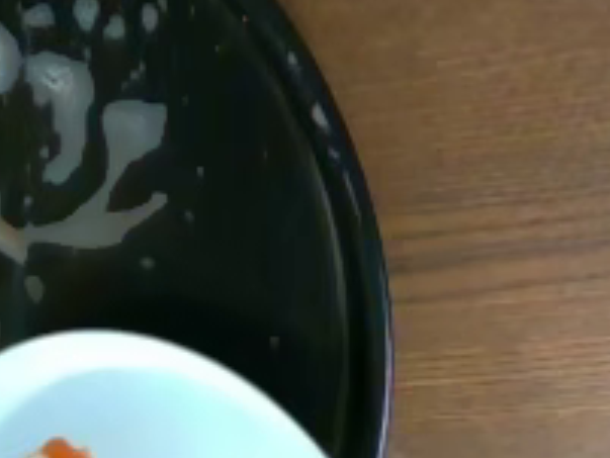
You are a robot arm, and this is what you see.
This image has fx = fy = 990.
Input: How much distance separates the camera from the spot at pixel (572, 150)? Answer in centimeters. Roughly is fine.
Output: It's about 30 cm away.
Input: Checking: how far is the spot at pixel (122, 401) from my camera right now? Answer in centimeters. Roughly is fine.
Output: Approximately 33 cm.
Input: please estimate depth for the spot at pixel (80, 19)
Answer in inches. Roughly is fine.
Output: That's 12 in.
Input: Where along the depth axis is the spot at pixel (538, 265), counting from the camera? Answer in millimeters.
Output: 303 mm.
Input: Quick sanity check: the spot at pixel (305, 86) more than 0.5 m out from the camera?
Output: No.
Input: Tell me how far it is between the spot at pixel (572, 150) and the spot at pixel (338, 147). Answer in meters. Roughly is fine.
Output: It's about 0.07 m.
